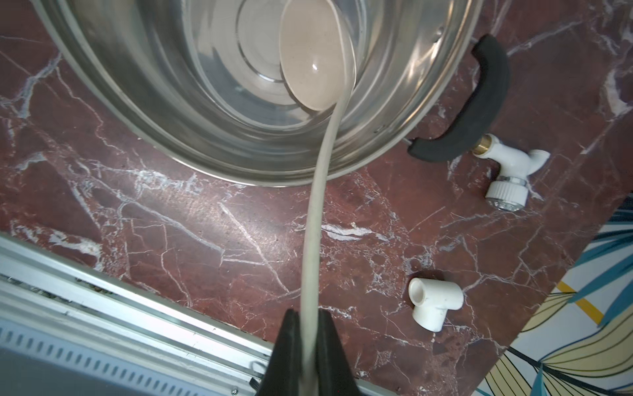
front-most of the black pot handle at pixel (469, 127), the small white pipe T-fitting at pixel (436, 296)	the black pot handle
the small white pipe T-fitting at pixel (436, 296) grip opening	61 mm
